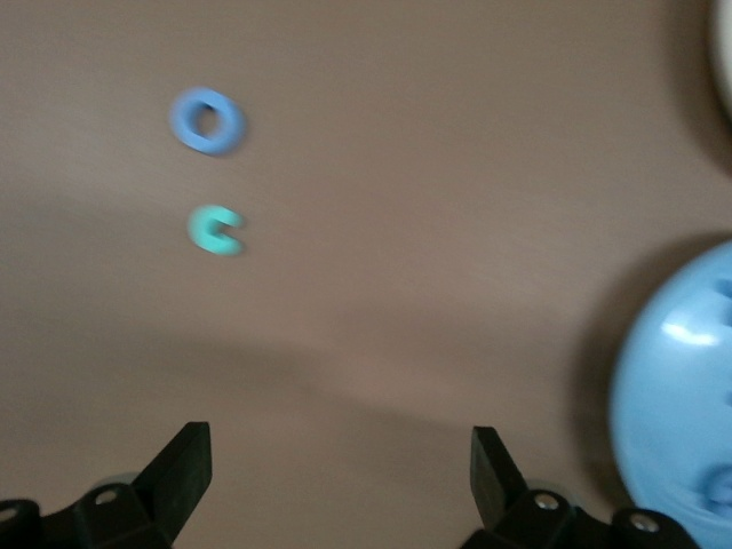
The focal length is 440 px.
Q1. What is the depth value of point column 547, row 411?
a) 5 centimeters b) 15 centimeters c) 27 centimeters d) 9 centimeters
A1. c)

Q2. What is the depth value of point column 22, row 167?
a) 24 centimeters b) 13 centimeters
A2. a)

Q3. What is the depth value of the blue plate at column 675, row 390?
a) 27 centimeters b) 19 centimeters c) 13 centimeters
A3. a)

